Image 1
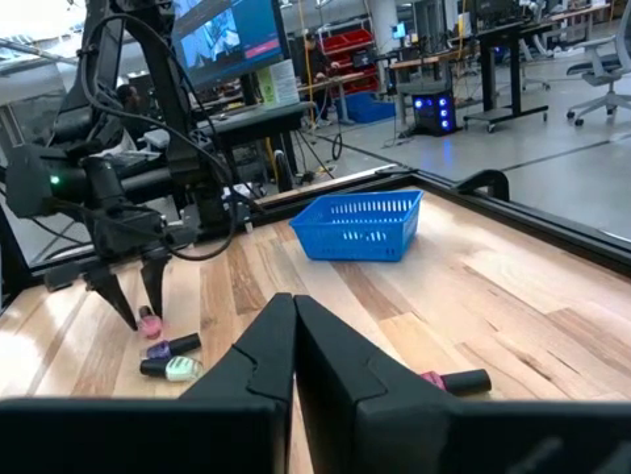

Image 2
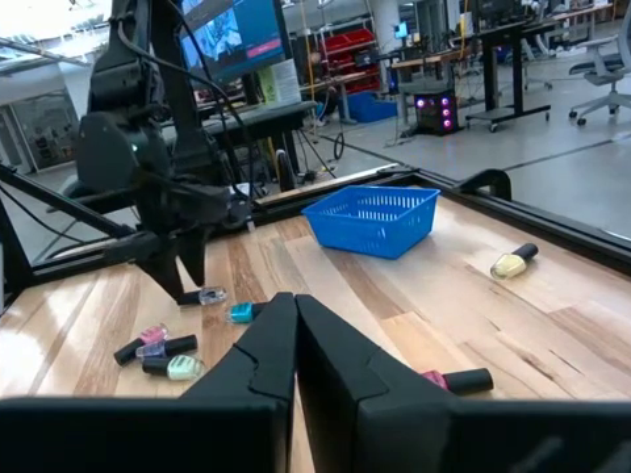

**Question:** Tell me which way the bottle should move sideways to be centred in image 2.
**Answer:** right

